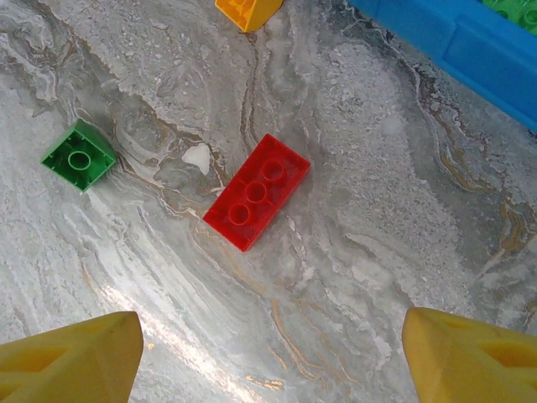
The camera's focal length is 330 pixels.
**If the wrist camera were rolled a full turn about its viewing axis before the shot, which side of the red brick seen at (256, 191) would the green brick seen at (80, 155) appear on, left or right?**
left

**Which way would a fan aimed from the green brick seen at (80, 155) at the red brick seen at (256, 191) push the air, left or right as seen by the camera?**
right

